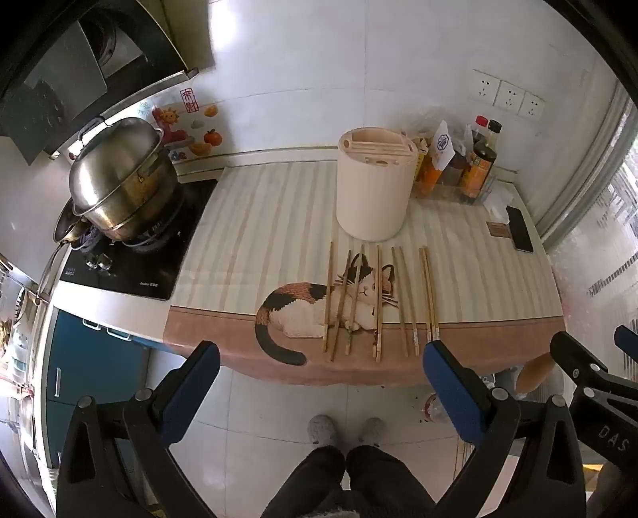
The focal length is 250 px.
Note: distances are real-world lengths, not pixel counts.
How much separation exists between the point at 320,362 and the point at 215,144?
2.143 feet

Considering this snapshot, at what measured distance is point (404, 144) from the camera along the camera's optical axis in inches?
14.76

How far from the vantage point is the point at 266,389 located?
3.453ft

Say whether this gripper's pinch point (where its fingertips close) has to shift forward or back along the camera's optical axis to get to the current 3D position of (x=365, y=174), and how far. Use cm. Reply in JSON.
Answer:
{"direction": "forward", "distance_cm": 22.8}

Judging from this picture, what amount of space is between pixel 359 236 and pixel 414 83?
1.305 feet

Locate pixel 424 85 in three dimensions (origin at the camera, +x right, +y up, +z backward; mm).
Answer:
(243, 432, -414)

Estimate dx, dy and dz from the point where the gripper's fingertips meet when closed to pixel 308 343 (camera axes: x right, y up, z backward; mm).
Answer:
(-22, -94, -287)

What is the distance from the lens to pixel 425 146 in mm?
463

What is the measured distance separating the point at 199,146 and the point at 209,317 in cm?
52.1

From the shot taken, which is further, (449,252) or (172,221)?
(172,221)

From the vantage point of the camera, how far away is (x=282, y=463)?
86.6 centimetres

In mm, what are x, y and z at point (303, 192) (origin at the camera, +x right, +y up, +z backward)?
(-44, 195, -593)

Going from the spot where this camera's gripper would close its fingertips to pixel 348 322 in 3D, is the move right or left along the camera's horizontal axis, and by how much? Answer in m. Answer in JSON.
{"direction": "right", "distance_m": 0.049}

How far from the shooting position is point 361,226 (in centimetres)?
47.0

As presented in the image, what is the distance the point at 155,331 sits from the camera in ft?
1.44

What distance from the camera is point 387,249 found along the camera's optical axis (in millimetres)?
499

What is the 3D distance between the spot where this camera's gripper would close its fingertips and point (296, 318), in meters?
0.32

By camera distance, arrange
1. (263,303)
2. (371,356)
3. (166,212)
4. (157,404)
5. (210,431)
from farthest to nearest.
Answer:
1. (210,431)
2. (166,212)
3. (263,303)
4. (371,356)
5. (157,404)

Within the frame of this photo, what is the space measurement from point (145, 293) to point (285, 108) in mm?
571

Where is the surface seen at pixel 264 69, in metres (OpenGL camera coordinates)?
(-0.131, 0.462, -0.412)

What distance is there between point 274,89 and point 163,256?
494 millimetres

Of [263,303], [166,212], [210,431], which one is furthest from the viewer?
[210,431]

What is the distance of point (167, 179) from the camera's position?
1.537 feet

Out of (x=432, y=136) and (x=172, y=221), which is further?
(x=172, y=221)

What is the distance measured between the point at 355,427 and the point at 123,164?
4.068 feet

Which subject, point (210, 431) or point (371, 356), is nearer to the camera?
point (371, 356)

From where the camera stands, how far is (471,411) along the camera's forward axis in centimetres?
6.4
